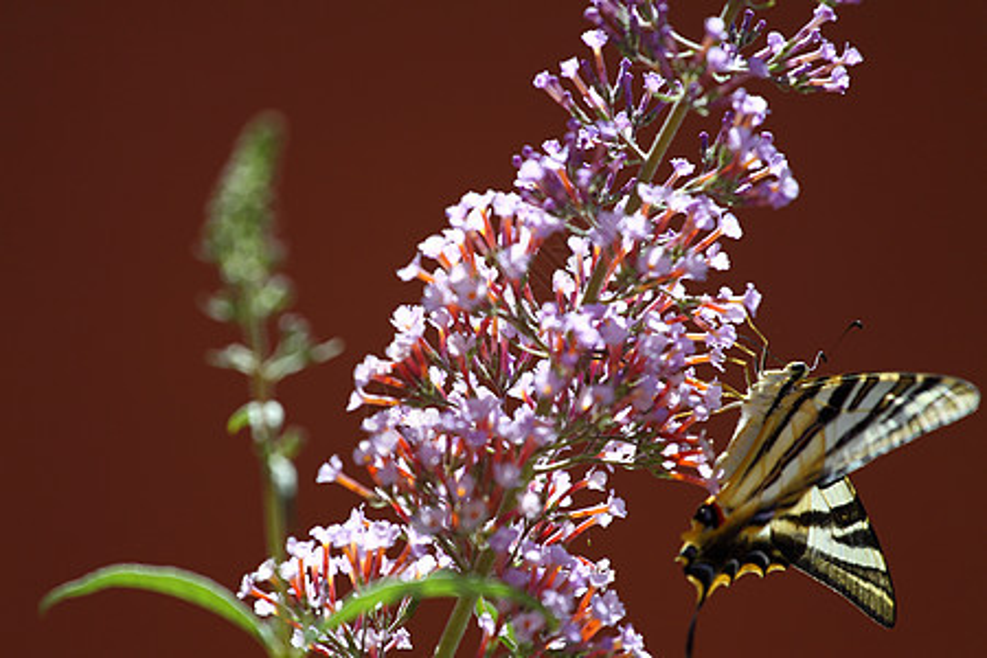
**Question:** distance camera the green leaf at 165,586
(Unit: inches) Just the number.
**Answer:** 12.9

